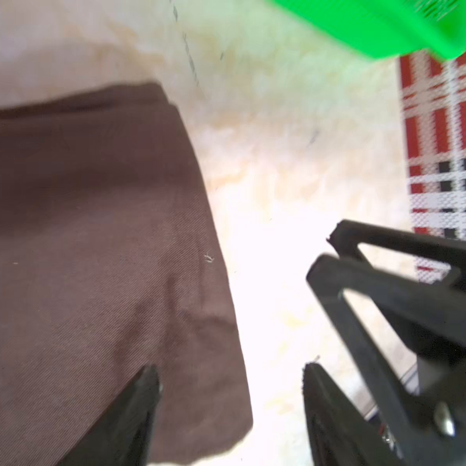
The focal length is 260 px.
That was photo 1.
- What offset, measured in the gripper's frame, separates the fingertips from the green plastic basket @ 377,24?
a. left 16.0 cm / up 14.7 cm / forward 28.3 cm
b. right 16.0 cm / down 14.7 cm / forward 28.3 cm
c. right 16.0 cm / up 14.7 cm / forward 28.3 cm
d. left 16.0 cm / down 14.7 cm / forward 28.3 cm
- c
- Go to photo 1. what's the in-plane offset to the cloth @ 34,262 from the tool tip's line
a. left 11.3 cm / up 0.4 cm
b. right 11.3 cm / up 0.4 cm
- a
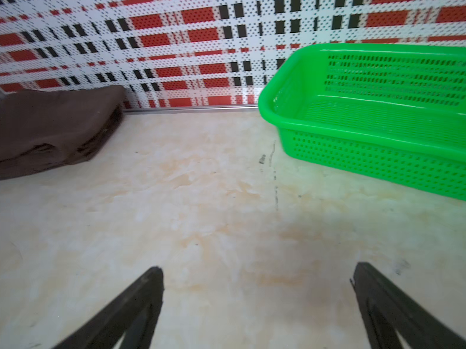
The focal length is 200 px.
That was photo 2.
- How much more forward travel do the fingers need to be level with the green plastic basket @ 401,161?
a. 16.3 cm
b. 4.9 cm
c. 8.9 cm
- a
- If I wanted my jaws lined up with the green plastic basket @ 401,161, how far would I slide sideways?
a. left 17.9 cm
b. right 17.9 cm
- b
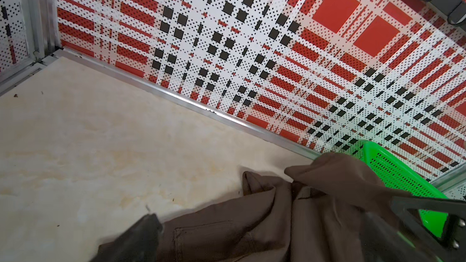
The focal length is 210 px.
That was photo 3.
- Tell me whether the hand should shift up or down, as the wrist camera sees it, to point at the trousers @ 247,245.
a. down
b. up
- a
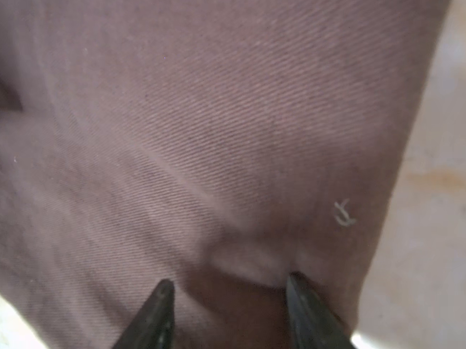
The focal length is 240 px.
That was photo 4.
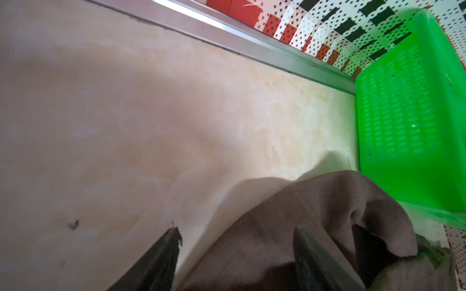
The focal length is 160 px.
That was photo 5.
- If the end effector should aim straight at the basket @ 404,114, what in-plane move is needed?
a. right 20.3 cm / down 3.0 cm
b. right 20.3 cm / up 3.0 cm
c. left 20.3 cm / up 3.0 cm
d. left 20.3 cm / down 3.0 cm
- b
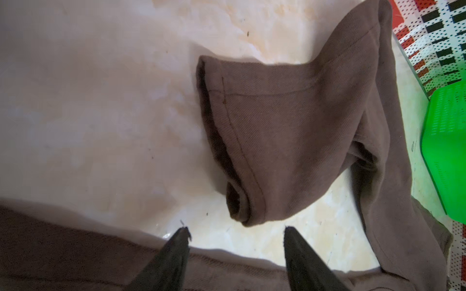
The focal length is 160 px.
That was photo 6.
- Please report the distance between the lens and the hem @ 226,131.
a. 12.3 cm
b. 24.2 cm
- a
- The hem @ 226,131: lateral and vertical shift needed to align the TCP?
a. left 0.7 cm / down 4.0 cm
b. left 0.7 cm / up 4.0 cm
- b
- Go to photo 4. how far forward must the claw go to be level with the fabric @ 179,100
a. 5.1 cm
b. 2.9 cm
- b
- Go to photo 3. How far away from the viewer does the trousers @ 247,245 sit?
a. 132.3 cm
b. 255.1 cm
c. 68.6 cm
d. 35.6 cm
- d
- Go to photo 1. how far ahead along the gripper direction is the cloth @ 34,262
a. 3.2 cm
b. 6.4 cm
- b
